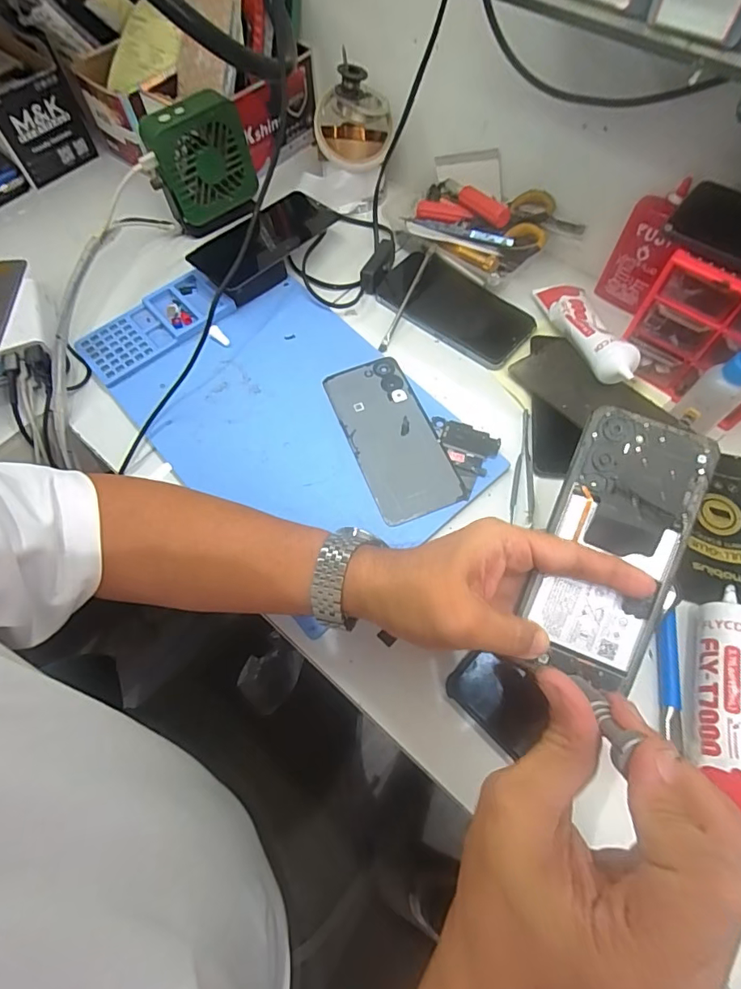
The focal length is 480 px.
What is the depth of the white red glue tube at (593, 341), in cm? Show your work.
Edges: (549, 286), (630, 381)
True size across the line of sight ≈ 11.7 cm
Size in pixels = √((630 - 549)² + (381 - 286)²) = 125 px
Distance from the camera = focal length × true size / size in pixels = 480 × 11.7 / 125 = 44.9 cm
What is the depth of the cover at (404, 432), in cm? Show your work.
Edges: (359, 366), (427, 515)
True size across the line of sight ≈ 14.5 cm
Size in pixels = √((427 - 359)² + (515 - 366)²) = 164 px
Distance from the camera = focal length × true size / size in pixels = 480 × 14.5 / 164 = 42.4 cm
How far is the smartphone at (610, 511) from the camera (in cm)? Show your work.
Edges: (660, 422), (567, 674)
True size across the line of sight ≈ 16.1 cm
Size in pixels = √((660 - 567)² + (674 - 422)²) = 269 px
Distance from the camera = focal length × true size / size in pixels = 480 × 16.1 / 269 = 28.7 cm
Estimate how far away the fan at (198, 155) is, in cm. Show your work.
Edges: (177, 101), (226, 225)
True size across the line of sight ≈ 14.2 cm
Size in pixels = √((226 - 177)² + (225 - 101)²) = 133 px
Distance from the camera = focal length × true size / size in pixels = 480 × 14.2 / 133 = 51.2 cm
